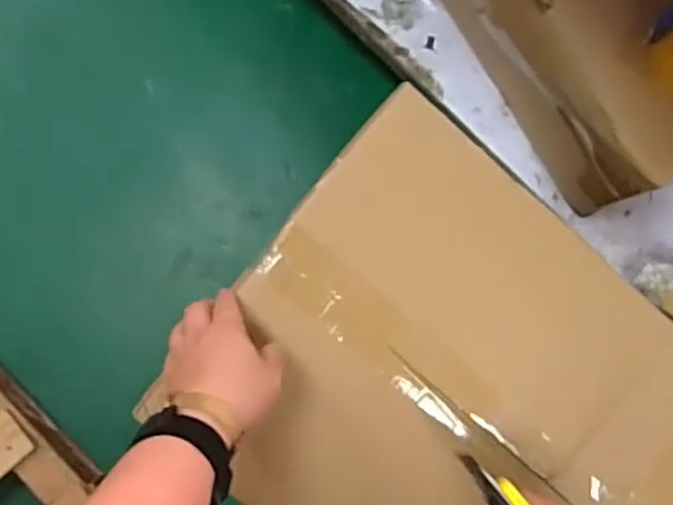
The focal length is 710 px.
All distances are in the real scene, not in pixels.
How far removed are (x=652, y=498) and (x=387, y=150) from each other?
15.51 inches

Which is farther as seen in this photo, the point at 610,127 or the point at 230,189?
the point at 230,189

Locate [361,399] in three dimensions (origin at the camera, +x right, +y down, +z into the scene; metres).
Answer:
(0.023, 0.129, 0.605)

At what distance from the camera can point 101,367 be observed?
1.073 metres

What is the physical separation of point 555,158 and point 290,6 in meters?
0.461

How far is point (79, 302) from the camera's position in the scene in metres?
1.086

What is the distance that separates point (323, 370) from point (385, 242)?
122 millimetres

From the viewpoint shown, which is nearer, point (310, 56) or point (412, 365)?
point (412, 365)

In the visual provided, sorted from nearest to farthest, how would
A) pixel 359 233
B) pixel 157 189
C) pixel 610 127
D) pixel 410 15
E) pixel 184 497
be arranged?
pixel 184 497 < pixel 359 233 < pixel 610 127 < pixel 410 15 < pixel 157 189

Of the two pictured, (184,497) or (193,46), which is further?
(193,46)

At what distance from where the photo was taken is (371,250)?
0.610 meters

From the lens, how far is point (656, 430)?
0.612 metres

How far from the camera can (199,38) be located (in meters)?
1.152

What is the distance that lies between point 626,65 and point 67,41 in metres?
0.820

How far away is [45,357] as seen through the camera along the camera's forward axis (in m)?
1.073

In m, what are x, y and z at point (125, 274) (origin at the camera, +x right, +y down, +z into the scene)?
(-0.313, 0.040, 1.093)

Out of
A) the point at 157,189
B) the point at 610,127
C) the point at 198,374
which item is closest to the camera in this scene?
the point at 198,374

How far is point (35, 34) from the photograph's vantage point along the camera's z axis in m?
1.164

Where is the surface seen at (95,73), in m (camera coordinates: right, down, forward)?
(-0.360, -0.262, 1.147)

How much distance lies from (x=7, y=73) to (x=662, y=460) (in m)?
1.058

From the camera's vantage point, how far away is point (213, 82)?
114.5 cm

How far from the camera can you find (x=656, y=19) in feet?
2.550

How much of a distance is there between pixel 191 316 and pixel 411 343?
0.194 m
